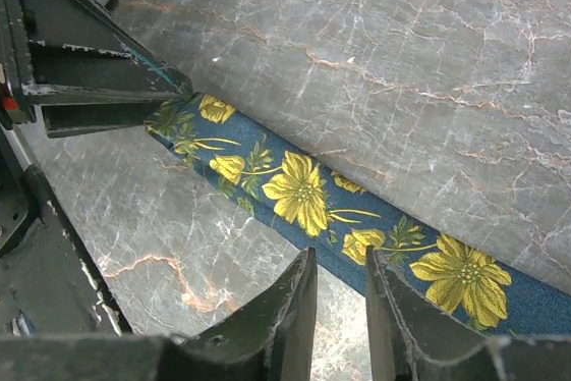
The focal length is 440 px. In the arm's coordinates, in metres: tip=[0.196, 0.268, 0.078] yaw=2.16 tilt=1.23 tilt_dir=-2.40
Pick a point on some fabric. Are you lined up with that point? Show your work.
Fabric: pixel (319, 208)
Where the gripper would land if lowered vertically: (399, 285)
Error right in the picture ~ -0.036 m
Error up in the picture ~ 0.040 m
Picture right, in the arm's axes = (cos(yaw), sin(yaw)) = (cos(2.16), sin(2.16)) = (-0.556, 0.831)
Picture up, in the arm's axes = (-sin(yaw), cos(yaw)) = (-0.831, -0.556)
Move = error right * picture right + error up * picture up = -0.036 * (-0.556, 0.831) + 0.040 * (-0.831, -0.556) = (-0.013, -0.052) m
New position = tip + move = (0.196, 0.268) + (-0.013, -0.052) = (0.183, 0.216) m
Length of the move = sqrt((-0.013)**2 + (-0.052)**2) = 0.054 m
Lined up (within 0.02 m)? 0.054 >= 0.02, so no
